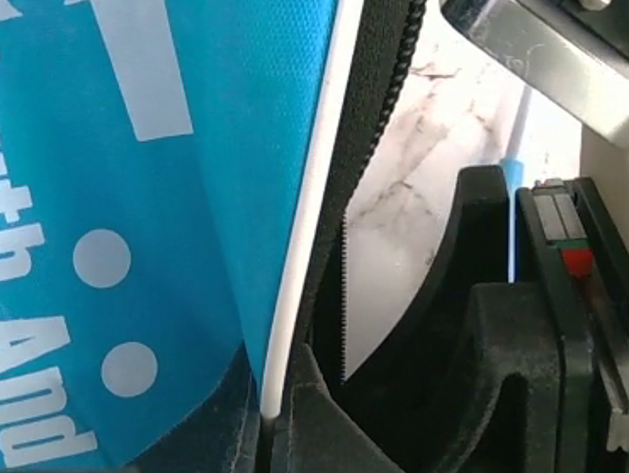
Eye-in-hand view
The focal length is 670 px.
Which object has the greater depth, the surface at column 174, row 239 or the surface at column 420, row 119? Reply in plain English. The farther one is the surface at column 420, row 119.
The surface at column 510, row 453 — depth? Reply in plain English. It's 4.4 inches away.
Pick the nearer of the surface at column 558, row 264 and the surface at column 116, row 407. Reply in plain English. The surface at column 558, row 264 is nearer.
From the camera, how far is the surface at column 109, row 443? Reply in plain English. The depth is 6.0 inches.
Camera-to-surface at column 548, row 191 range? Reply in plain English. 5.8 inches.
Work out how far the surface at column 116, row 407 is from the surface at column 510, row 453. Reply in plain English. approx 3.5 inches
What's the 3D distance the surface at column 548, row 191 to the surface at column 420, row 119? Reply in plain English. Looks like 3.8 inches.
Measure the straight-line distance from the surface at column 558, row 264 to the surface at column 174, row 239. Reply in plain English. approx 3.1 inches
